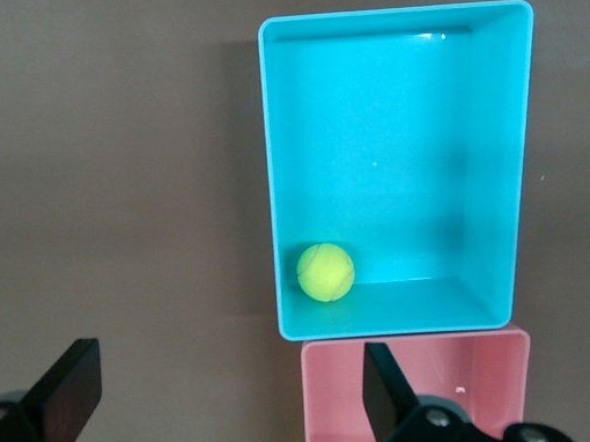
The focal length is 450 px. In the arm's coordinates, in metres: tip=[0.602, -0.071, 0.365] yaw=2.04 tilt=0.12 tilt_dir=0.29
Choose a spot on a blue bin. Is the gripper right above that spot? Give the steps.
Blue bin: pixel (395, 107)
Spot straight below the gripper: (259, 167)
Offset right in the picture ≈ 0.153 m
Offset up in the picture ≈ 0.068 m
Picture right, in the arm's axes = (cos(yaw), sin(yaw)) = (cos(2.04), sin(2.04)) = (-0.452, 0.892)
Picture up, in the arm's axes = (-sin(yaw), cos(yaw)) = (-0.892, -0.452)
Move = offset right × picture right + offset up × picture up = 0.153 × (-0.452, 0.892) + 0.068 × (-0.892, -0.452) = (-0.130, 0.106) m
Target = tip + move = (0.602, -0.071) + (-0.130, 0.106) = (0.472, 0.035) m
Length of the move = √((-0.130)² + 0.106²) = 0.168 m
Lined up (within 0.02 m)? 0.168 ≥ 0.02, so no
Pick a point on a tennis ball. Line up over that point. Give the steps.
Tennis ball: pixel (325, 269)
Spot straight below the gripper: (259, 167)
Offset right in the picture ≈ 0.072 m
Offset up in the picture ≈ -0.105 m
Picture right, in the arm's axes = (cos(yaw), sin(yaw)) = (cos(2.04), sin(2.04)) = (-0.452, 0.892)
Picture up, in the arm's axes = (-sin(yaw), cos(yaw)) = (-0.892, -0.452)
Move = offset right × picture right + offset up × picture up = 0.072 × (-0.452, 0.892) + (-0.105) × (-0.892, -0.452) = (0.061, 0.112) m
Target = tip + move = (0.602, -0.071) + (0.061, 0.112) = (0.663, 0.041) m
Length of the move = √(0.061² + 0.112²) = 0.128 m
Lined up already (within 0.02 m)? 0.128 ≥ 0.02, so no
